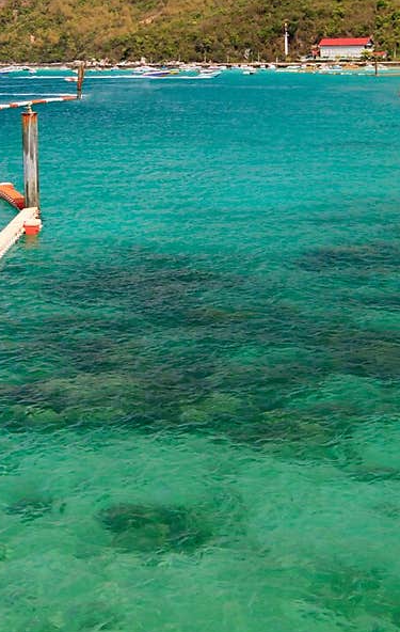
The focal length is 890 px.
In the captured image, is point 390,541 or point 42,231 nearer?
point 390,541

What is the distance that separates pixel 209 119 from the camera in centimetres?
7620

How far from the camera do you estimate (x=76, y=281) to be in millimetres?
20524

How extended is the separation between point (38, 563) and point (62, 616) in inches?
36.0

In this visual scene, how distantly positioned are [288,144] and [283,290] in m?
34.9

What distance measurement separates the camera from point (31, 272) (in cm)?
2126

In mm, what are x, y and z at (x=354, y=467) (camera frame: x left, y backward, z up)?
(-1946, -11894, -1856)

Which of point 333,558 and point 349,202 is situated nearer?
point 333,558

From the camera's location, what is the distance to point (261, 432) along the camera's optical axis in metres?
12.7

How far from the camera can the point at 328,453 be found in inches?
480

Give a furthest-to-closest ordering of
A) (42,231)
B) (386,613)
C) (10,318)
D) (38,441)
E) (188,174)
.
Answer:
1. (188,174)
2. (42,231)
3. (10,318)
4. (38,441)
5. (386,613)

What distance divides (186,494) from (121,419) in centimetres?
227

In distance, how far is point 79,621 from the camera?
8.95 meters

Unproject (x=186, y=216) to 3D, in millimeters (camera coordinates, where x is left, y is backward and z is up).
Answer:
(457, -28970, 3272)

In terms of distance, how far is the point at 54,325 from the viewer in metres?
17.3

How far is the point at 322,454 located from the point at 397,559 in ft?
7.63

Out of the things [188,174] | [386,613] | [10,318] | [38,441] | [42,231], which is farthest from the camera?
[188,174]

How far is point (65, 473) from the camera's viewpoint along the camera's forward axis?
11.6 m

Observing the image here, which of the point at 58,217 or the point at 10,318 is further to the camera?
the point at 58,217

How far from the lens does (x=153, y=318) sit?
1760 cm

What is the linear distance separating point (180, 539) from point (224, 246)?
14600 millimetres

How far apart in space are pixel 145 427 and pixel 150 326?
454 cm

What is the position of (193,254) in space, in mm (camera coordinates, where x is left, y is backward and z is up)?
(174, -23209, 1616)
